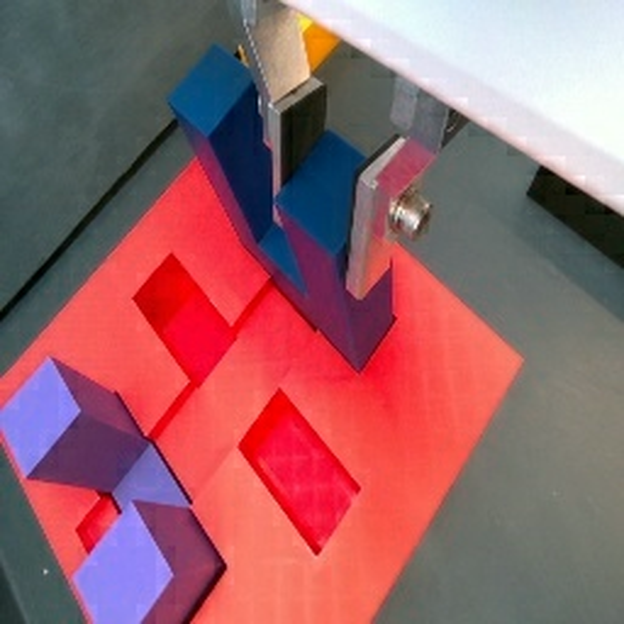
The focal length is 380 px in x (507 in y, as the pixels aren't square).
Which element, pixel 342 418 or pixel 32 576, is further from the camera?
pixel 32 576

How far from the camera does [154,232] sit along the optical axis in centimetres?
26.0

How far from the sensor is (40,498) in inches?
8.41

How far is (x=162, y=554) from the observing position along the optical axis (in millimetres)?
147

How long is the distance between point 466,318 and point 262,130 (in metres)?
0.14

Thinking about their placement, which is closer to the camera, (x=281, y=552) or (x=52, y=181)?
(x=281, y=552)

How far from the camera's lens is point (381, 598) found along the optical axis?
18.1cm

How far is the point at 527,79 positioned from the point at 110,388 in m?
0.24

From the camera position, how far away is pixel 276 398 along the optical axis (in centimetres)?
23.2

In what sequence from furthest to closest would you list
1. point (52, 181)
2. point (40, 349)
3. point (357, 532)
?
point (52, 181) > point (40, 349) > point (357, 532)

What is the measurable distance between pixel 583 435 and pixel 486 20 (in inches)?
9.71

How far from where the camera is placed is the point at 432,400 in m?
0.21

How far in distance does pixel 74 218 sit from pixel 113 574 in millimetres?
263

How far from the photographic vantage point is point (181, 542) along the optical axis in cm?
17.0

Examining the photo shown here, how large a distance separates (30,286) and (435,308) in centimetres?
33.1

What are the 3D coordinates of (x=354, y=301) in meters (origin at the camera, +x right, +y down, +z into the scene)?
(0.022, -0.005, 0.167)

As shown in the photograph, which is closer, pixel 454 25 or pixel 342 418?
pixel 454 25

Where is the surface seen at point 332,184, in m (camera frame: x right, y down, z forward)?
(0.011, -0.038, 0.147)

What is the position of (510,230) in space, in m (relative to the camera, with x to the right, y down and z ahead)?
(0.157, -0.048, 0.289)

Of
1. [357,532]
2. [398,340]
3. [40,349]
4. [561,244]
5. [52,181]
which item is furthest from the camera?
[52,181]

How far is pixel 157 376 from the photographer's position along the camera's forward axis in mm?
229

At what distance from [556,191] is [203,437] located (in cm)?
27.5

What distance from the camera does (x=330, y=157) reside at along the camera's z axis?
0.15m
